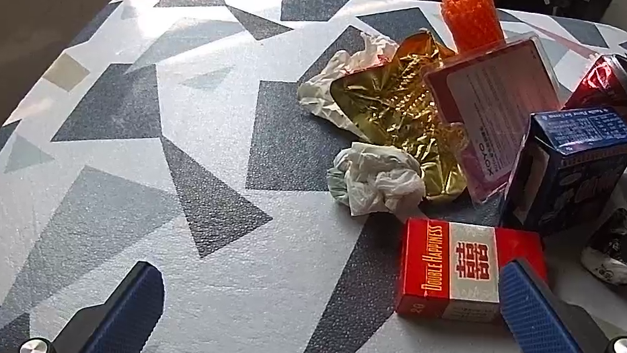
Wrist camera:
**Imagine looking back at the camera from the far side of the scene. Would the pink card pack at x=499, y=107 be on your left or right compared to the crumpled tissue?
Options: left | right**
left

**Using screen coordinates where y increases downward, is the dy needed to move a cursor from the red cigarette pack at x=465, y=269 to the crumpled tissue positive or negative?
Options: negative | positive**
negative

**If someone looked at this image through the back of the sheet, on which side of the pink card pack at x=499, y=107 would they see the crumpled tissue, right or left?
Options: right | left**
right

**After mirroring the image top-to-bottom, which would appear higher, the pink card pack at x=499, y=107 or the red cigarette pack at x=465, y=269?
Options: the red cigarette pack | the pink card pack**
the red cigarette pack

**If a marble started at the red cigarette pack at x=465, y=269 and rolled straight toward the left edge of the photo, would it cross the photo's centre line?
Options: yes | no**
yes

